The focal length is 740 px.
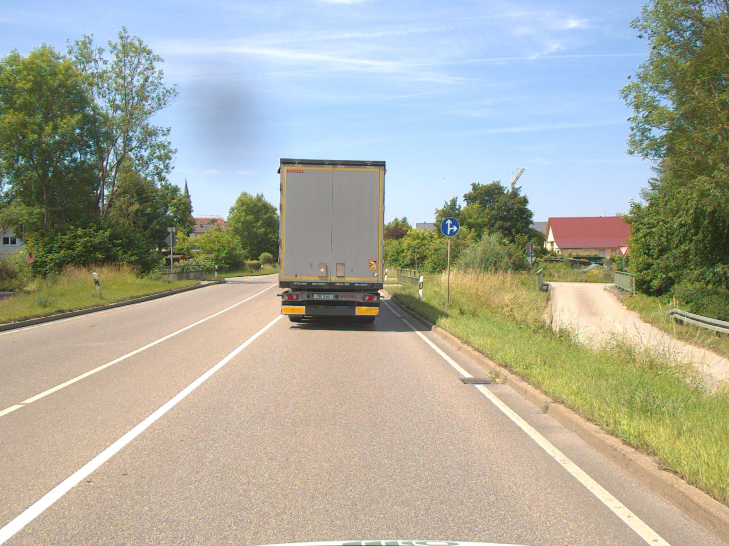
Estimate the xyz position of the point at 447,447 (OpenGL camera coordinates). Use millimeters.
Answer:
(717, -1430, -6353)

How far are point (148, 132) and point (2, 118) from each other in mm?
12815

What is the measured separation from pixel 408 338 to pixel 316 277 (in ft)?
8.91

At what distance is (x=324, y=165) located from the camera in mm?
17286

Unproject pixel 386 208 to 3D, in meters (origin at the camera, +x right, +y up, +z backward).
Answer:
(0.51, 1.46, -17.35)

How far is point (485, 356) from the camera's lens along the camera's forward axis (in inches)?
467

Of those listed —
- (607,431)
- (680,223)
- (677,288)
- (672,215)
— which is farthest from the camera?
(672,215)

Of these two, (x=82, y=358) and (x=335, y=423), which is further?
(x=82, y=358)

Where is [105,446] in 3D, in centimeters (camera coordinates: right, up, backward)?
(-218, -139, -618)

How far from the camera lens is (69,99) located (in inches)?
1705

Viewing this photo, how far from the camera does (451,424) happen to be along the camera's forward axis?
720cm

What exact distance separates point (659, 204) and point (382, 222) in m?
18.8

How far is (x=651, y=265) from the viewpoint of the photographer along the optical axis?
36428 mm

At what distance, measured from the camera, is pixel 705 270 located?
30.4 meters

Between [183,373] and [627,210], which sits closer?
[183,373]

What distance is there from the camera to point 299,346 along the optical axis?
1412cm

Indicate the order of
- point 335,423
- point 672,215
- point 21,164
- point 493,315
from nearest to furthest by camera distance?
1. point 335,423
2. point 493,315
3. point 672,215
4. point 21,164

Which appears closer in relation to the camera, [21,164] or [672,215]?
[672,215]

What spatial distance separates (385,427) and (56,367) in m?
6.01

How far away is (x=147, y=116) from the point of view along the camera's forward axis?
177 ft

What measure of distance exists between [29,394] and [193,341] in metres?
6.02

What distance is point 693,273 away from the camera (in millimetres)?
31343

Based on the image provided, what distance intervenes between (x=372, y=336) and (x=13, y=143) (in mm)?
32990
